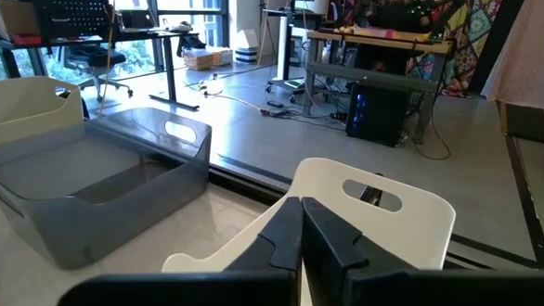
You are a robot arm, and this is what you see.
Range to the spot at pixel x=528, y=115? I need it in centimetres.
It's 368.4 centimetres away.
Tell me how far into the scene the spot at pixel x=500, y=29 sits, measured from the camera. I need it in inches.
It's roughly 156.0 inches from the lens.
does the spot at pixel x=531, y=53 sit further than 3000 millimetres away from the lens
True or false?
true
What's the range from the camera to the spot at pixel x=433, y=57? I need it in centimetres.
That's 279.9 centimetres.
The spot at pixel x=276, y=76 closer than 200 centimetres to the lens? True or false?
false
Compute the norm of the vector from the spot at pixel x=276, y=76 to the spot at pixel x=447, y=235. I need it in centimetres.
Close to 469.9 centimetres.
